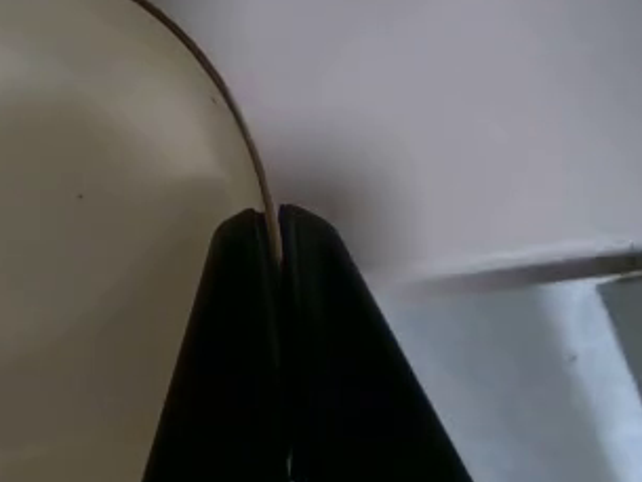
What is the true 3D distance from the surface at x=161, y=354 to the surface at x=154, y=388? Answer: The direct distance between the surface at x=161, y=354 and the surface at x=154, y=388 works out to 0.3 in.
From the surface at x=62, y=152, how far is the surface at x=22, y=5? Answer: Taking depth into account, the surface at x=62, y=152 and the surface at x=22, y=5 are 1.4 in apart.
Looking at this photo, what's the depth of the surface at x=148, y=184? Answer: Relative to the camera, the surface at x=148, y=184 sits at a depth of 6.6 in.
Depth to the surface at x=53, y=53, please. Answer: The photo places the surface at x=53, y=53 at a depth of 6.5 in.
